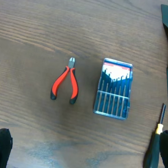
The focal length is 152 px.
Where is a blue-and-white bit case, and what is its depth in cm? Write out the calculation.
Location: (113, 88)
Opposite edges: (98, 85), (130, 91)
Size in pixels = sqrt((130 - 98)^2 + (91 - 85)^2) = 33 px
Physical size ≈ 7.3 cm
Depth = focal length * physical size / size in pixels = 152 * 7.3 / 33 = 33.6 cm
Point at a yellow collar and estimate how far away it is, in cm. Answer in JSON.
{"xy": [160, 126], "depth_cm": 31.0}
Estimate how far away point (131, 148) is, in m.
0.295
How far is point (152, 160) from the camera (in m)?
0.286
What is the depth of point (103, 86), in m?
0.331
